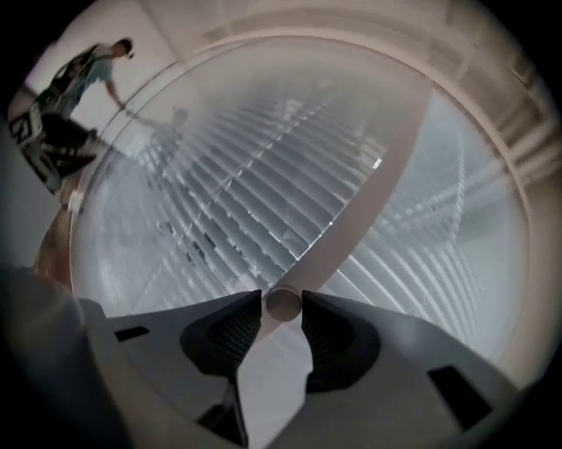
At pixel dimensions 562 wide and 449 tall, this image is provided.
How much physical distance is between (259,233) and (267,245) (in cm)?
1.7

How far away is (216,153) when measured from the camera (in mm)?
196

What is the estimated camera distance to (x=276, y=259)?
14.9 centimetres

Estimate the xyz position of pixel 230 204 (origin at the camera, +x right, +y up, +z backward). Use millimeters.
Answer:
(-69, 27, -171)

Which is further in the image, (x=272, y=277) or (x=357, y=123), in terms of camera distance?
(x=357, y=123)

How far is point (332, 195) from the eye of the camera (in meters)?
0.157

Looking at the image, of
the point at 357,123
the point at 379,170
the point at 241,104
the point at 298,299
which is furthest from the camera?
the point at 241,104

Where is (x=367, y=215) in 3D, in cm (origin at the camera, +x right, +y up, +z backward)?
(8.4, 0.9, -11.7)

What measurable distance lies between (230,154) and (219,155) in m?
0.022

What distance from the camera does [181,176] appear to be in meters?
0.194

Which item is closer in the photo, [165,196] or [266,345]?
[266,345]

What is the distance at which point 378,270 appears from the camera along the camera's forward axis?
0.421 feet

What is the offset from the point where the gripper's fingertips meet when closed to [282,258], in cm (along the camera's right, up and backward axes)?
(0.8, 1.5, -4.2)

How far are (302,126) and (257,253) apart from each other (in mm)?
211

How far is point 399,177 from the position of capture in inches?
4.85

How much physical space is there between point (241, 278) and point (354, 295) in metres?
0.130

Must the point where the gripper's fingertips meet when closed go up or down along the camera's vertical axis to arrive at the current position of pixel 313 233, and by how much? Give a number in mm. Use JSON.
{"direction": "up", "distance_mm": 43}

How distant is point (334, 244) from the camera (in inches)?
4.51

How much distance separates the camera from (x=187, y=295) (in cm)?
14.8

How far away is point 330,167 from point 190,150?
252 millimetres

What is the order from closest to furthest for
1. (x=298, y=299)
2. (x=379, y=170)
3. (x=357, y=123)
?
1. (x=298, y=299)
2. (x=379, y=170)
3. (x=357, y=123)

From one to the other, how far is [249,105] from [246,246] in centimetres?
28.5

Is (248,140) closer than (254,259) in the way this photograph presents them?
No

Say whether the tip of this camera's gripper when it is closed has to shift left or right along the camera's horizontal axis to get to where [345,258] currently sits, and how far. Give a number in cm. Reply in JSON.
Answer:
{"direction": "right", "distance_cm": 6.4}

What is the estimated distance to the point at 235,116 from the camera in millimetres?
214

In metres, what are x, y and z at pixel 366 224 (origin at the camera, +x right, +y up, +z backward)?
(0.081, 0.001, -0.115)

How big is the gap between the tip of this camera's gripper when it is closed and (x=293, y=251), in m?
0.052
